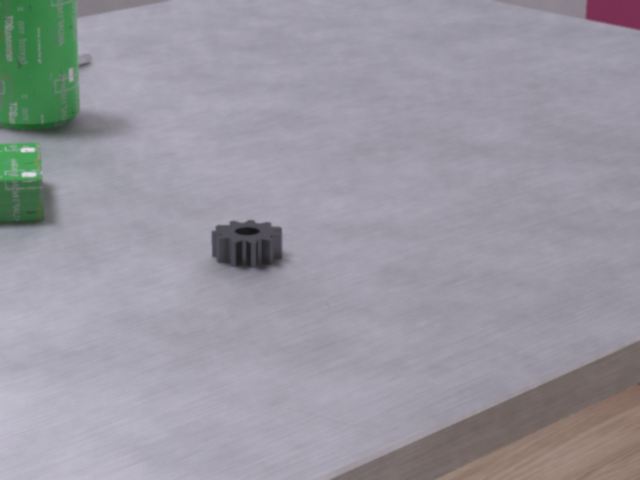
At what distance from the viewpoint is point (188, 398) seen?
3.064ft

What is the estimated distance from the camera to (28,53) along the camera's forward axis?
1373mm

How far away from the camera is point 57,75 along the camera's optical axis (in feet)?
4.554

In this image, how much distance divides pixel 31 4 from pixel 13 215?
0.769 ft

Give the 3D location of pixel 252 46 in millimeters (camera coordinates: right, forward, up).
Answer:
(-61, 1662, 176)

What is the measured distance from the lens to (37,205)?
1.191 m

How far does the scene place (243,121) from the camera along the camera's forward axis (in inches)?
56.12

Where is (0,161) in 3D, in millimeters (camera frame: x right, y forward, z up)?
(-214, 1221, 53)

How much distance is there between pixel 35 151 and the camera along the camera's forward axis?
4.080 ft

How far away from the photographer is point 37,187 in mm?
1187

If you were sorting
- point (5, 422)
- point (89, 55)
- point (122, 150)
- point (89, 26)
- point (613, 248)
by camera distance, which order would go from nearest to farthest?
point (5, 422)
point (613, 248)
point (122, 150)
point (89, 55)
point (89, 26)

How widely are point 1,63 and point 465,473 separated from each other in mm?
1678

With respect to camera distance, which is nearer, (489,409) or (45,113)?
(489,409)

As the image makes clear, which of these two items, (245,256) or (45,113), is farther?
(45,113)

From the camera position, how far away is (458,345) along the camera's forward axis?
1003 millimetres

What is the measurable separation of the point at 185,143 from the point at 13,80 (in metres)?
0.140

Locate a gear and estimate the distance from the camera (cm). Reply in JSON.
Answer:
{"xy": [247, 243], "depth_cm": 111.4}

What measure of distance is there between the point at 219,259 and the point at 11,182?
159 mm
